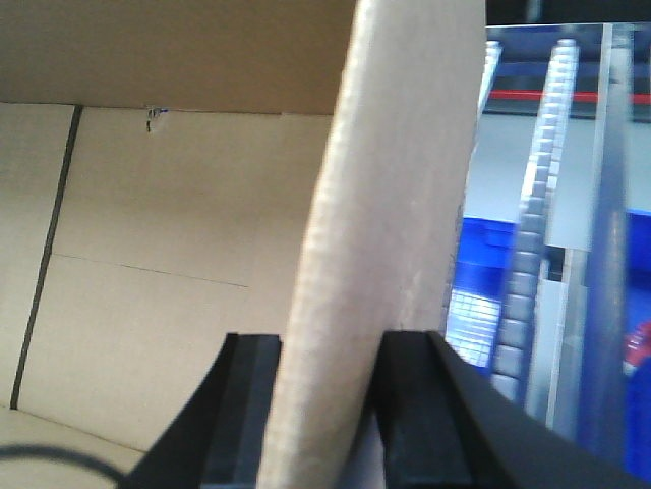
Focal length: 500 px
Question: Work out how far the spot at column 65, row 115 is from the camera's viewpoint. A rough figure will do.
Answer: Approximately 43cm.

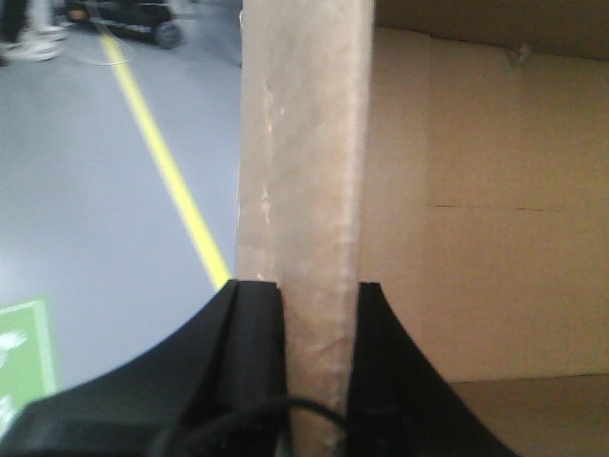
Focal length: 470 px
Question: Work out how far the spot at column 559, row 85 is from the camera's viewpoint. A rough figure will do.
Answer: Approximately 38cm.

